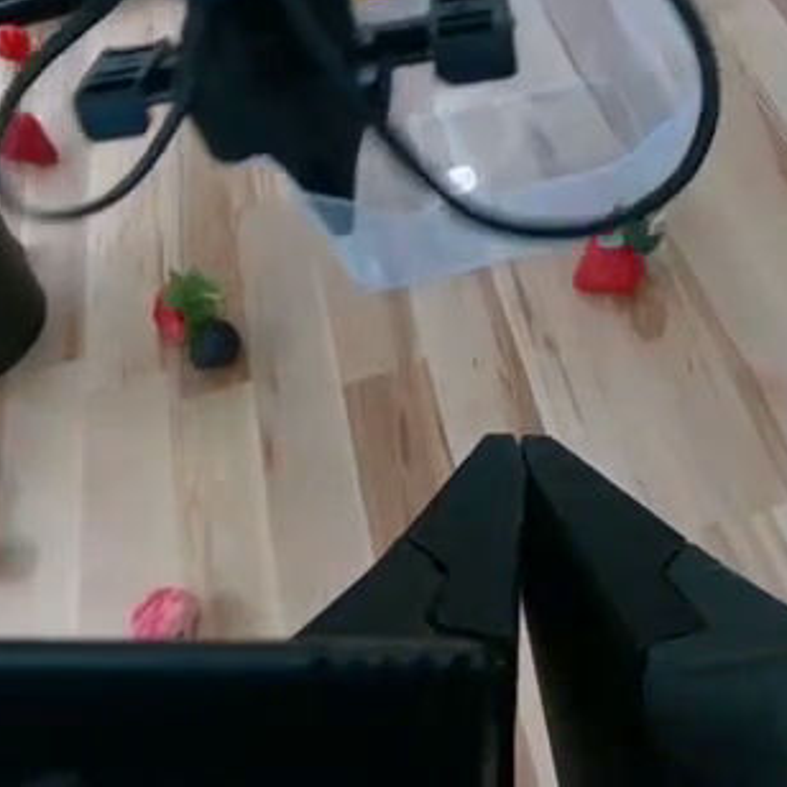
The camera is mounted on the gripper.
3 inches of clearance, enough for the strawberry at 611,267? Write 1 for yes and 0 for no.
1
How far does the camera sit from the strawberry at 611,267? Tell me briefly.
15.7 inches, roughly.
